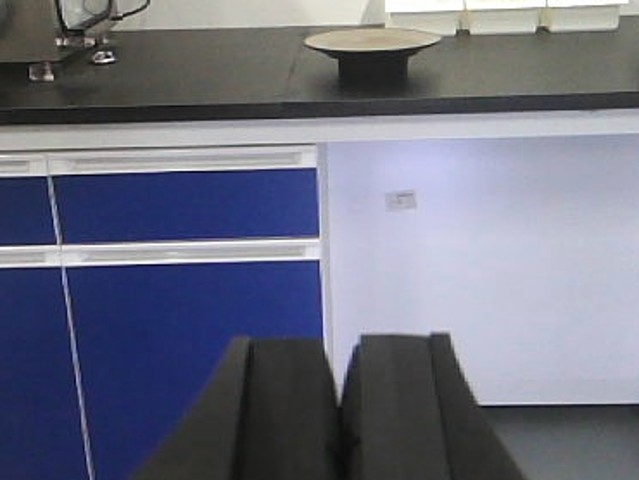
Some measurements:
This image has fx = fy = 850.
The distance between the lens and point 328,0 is 1.85 m.
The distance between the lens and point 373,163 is 1.61 m.
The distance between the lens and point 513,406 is 1.80 m.
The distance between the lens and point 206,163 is 1.24 m.
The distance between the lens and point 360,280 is 1.70 m.
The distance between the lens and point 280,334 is 1.31 m.
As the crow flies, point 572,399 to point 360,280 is 0.51 m.
